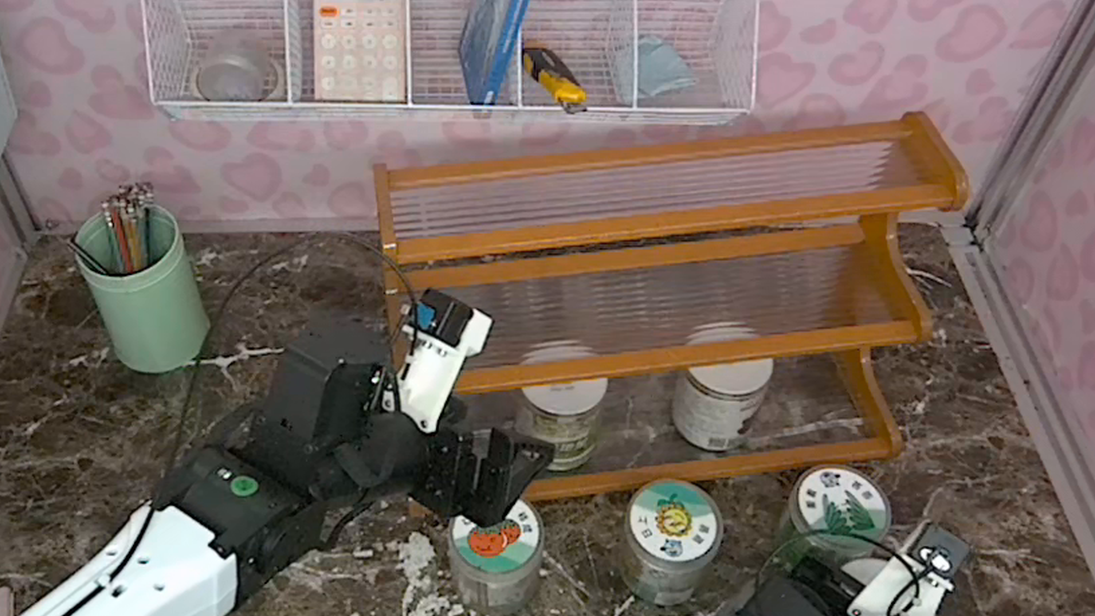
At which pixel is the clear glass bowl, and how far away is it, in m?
(232, 77), 0.972 m
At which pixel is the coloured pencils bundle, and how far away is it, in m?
(128, 207), 1.008 m
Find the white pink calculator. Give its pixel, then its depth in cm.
(362, 50), 96.1 cm
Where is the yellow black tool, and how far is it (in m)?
(556, 79), 0.948 m
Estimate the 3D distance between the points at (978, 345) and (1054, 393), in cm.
10.3
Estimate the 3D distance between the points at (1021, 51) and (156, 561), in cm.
104.1
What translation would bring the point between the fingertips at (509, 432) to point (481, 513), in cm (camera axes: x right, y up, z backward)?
-2.4, -4.4, 8.8
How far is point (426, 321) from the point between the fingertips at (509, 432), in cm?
14.3
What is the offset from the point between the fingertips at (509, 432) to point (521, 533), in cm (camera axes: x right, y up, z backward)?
1.6, -10.0, -10.1
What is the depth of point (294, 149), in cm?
118.7
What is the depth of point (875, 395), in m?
1.03
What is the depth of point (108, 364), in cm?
110.6
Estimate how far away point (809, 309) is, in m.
1.14
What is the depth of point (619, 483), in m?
0.98
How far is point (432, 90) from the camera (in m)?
1.01
